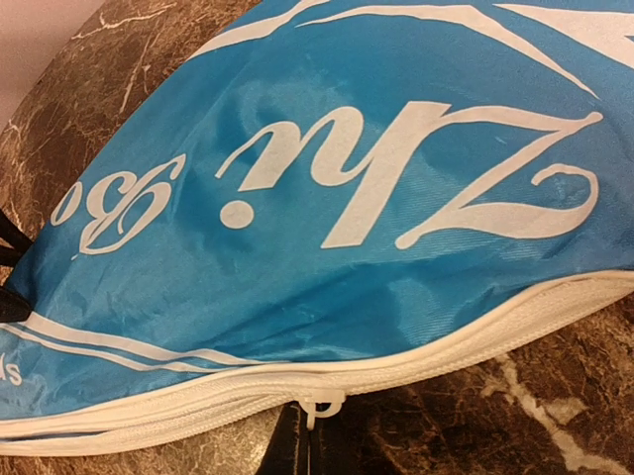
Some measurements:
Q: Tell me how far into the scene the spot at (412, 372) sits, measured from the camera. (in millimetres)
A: roughly 84 mm
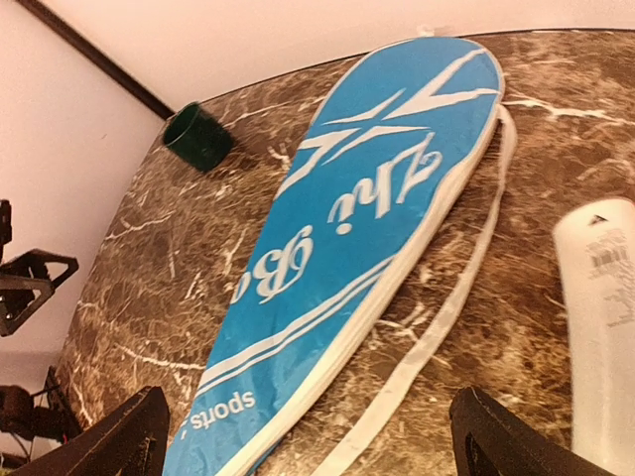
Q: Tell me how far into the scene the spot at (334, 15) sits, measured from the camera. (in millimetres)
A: roughly 438 mm
